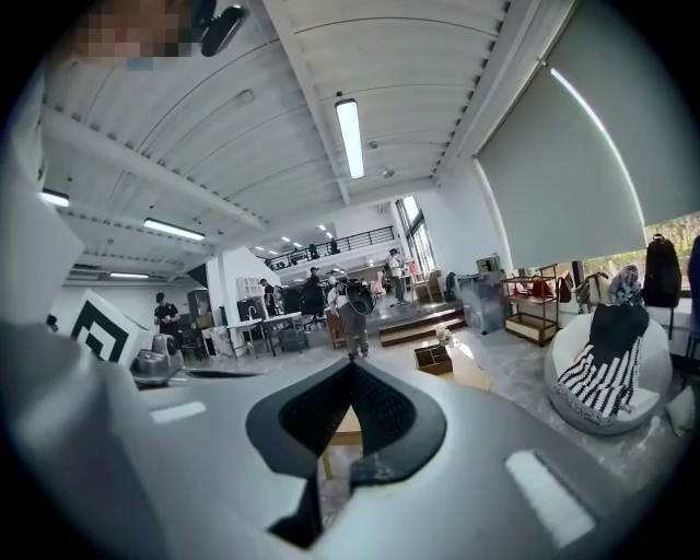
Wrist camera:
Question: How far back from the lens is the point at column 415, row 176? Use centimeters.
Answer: Its depth is about 283.2 centimeters.

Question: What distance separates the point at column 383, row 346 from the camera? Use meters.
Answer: Its depth is about 2.460 meters.

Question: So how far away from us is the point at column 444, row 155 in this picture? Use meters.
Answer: I'd estimate 2.189 meters.

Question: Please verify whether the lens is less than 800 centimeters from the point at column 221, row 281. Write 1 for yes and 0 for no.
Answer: 1

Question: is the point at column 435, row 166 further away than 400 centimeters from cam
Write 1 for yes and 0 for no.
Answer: 0

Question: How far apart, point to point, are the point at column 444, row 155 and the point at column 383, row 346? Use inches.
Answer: It's about 130.9 inches.

